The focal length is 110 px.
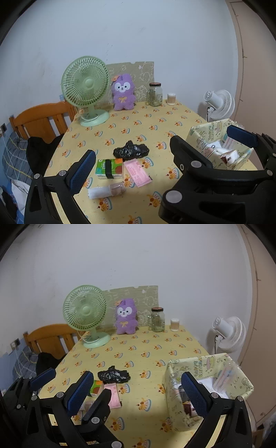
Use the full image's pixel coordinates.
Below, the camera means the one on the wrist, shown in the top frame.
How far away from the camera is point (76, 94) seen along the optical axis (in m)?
0.35

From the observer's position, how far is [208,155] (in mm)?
180

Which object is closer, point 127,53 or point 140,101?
point 127,53

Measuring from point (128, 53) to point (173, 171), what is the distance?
65.4 cm

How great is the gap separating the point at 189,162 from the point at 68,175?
9.5 cm

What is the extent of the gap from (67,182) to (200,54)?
981 mm

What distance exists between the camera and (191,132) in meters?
0.25

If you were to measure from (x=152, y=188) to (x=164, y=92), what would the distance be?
0.65m

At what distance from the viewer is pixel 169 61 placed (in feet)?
2.07

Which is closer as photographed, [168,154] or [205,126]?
[205,126]

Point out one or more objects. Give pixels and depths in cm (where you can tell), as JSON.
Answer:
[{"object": "pink packet", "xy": [138, 172], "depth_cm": 24.9}, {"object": "green tissue pack", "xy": [109, 167], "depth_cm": 24.6}, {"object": "purple plush", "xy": [123, 92], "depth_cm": 58.0}, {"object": "black cloth", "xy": [39, 153]}, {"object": "white roll", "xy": [107, 190], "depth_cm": 19.5}, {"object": "green desk fan", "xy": [86, 86], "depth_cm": 35.4}]

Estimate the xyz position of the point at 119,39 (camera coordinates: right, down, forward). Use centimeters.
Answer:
(-12.0, -50.0, 50.7)

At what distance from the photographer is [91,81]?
0.36 m

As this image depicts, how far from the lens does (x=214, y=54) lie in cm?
63.6

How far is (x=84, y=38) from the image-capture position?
0.45m

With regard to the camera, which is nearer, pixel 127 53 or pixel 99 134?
pixel 99 134

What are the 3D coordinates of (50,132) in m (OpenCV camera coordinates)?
(-0.747, 0.102, 0.656)

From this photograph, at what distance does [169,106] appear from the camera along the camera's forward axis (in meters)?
0.64
